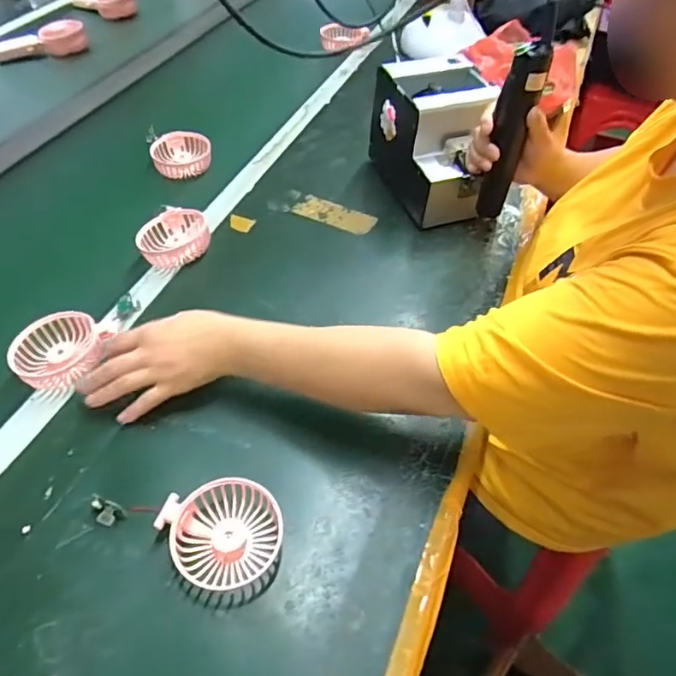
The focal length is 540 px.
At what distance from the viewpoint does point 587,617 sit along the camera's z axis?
106.2 cm

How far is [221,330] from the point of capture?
49.4 cm

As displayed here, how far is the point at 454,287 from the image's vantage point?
2.164 feet

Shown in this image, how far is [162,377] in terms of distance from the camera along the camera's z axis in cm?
50.0

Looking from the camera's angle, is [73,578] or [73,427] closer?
[73,578]

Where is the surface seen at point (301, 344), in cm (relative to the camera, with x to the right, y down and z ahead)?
(-3.2, 0.6, 48.0)

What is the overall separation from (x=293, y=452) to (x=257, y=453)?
0.03 m

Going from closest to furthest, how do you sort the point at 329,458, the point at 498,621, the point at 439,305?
the point at 329,458 → the point at 439,305 → the point at 498,621

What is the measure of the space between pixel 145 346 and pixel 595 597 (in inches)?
40.31

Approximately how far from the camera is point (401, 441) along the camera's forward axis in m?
0.54

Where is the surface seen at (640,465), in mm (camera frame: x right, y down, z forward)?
(295, 124, 525)

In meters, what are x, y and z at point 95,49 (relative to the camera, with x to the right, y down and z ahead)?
(-0.516, -0.614, 1.143)

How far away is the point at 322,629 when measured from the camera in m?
0.42

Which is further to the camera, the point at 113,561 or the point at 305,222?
the point at 305,222

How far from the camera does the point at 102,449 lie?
514mm

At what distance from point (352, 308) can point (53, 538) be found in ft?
1.31

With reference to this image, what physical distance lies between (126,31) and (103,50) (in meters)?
0.10

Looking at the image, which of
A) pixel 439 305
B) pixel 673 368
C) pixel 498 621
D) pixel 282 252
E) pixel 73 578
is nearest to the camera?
pixel 673 368

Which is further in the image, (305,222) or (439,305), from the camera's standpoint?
(305,222)

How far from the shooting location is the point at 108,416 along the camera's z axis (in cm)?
53.2

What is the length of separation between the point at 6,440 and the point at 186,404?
17.0 cm

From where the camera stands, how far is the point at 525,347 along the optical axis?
398 mm

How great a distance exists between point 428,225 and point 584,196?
0.643 ft
